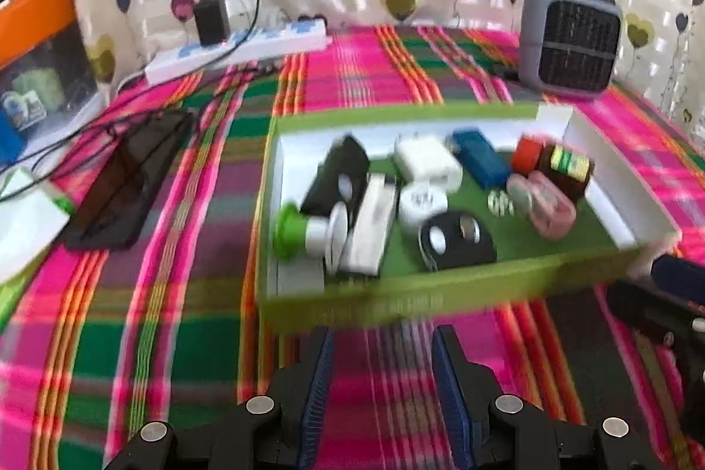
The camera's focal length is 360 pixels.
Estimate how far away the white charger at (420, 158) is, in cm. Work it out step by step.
Real size ≈ 4.6 cm
Edge pixels: (394, 151), (462, 170)
Size in the image = √((462 − 394)² + (170 − 151)²) = 71 px
Depth = focal length × real size ÷ size in the image = 360 × 4.6 ÷ 71 = 23.3 cm
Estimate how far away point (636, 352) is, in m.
0.155
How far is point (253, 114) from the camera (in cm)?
29.9
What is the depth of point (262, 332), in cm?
16.6
